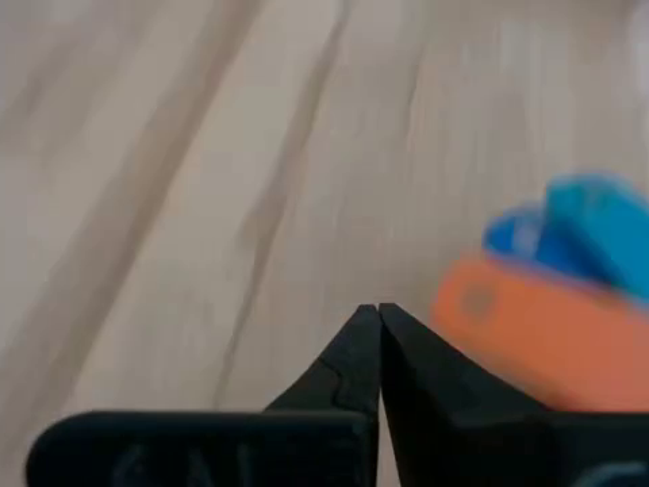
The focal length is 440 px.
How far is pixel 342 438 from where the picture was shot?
0.034 meters

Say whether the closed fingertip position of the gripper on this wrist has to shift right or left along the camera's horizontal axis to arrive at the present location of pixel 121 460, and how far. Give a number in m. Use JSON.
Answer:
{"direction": "left", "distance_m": 0.029}

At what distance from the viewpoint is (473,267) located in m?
0.134

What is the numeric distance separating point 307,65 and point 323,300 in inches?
5.18

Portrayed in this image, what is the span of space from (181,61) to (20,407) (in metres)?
0.166

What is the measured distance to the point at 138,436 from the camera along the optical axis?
0.035m

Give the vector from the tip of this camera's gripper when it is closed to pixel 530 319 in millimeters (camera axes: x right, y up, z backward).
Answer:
(46, -2, -12)

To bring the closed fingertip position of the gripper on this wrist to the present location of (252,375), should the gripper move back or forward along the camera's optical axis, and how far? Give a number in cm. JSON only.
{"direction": "forward", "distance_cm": 4.9}

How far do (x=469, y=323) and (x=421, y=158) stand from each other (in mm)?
113

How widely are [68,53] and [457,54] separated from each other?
209 mm

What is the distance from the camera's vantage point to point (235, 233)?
0.596ft

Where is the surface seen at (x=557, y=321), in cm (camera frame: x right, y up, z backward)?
(6.5, -2.2, -12.0)

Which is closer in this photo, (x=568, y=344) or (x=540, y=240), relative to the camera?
(x=568, y=344)

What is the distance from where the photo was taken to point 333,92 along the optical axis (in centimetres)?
22.7

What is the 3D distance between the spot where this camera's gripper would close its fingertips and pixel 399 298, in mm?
74

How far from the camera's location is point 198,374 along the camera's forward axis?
0.507 ft

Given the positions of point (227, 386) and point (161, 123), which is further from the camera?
point (161, 123)

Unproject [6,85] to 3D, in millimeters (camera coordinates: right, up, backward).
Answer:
(-142, 70, -195)

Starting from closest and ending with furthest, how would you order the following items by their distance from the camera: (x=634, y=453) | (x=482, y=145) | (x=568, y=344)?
(x=634, y=453)
(x=568, y=344)
(x=482, y=145)

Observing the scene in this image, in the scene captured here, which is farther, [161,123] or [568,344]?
[161,123]

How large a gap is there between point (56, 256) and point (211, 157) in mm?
74

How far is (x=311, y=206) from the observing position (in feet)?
0.635

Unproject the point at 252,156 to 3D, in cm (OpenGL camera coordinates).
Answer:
(-3.3, 4.0, -20.1)

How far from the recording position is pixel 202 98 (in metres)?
0.211

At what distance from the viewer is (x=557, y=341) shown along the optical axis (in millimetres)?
117

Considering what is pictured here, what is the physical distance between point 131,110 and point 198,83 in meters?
0.035

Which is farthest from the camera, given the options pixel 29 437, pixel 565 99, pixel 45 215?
pixel 565 99
